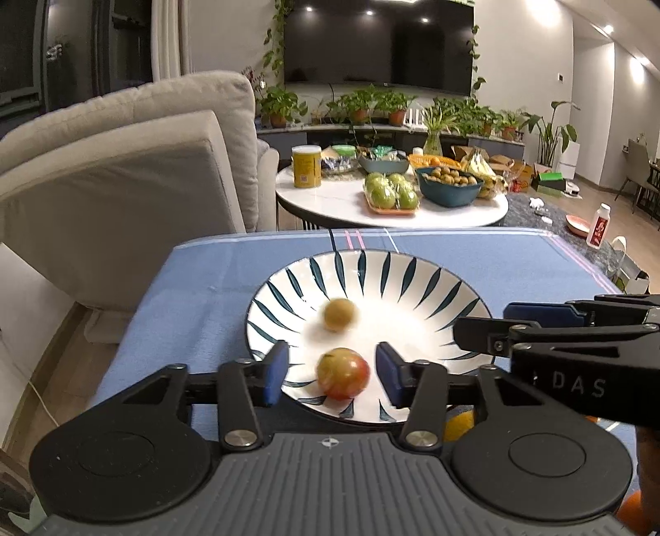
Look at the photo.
the striped bowl at pixel x=433, y=276 distance from point x=132, y=255: 539 millimeters
the striped bowl at pixel x=433, y=276 compared to the red-and-green fruit at pixel x=342, y=373, nearer: the red-and-green fruit
the yellow can at pixel x=306, y=166 distance to camera: 870 millimeters
depth to point x=215, y=62: 1892 millimeters
the yellow can at pixel x=306, y=166 → the red-and-green fruit at pixel x=342, y=373 length: 795 millimeters
distance camera to point x=151, y=227: 459 millimeters
distance from point x=151, y=227 to point x=501, y=71: 3156 millimeters
depth at point x=132, y=255: 514 millimeters
